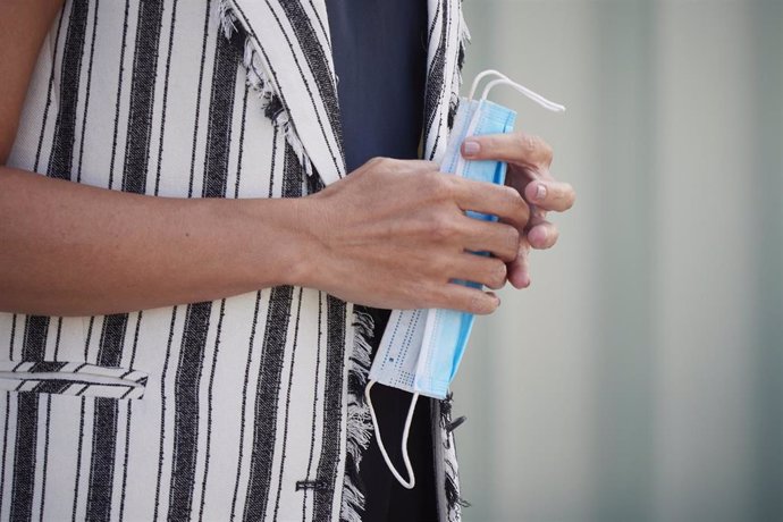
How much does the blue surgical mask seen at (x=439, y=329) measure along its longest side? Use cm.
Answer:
23.6 centimetres
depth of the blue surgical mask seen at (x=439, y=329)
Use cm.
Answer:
74.4 centimetres
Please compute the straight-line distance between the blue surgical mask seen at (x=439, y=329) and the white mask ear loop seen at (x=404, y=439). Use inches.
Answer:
2.8 inches
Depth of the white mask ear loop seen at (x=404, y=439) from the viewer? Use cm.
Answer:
76.3 centimetres
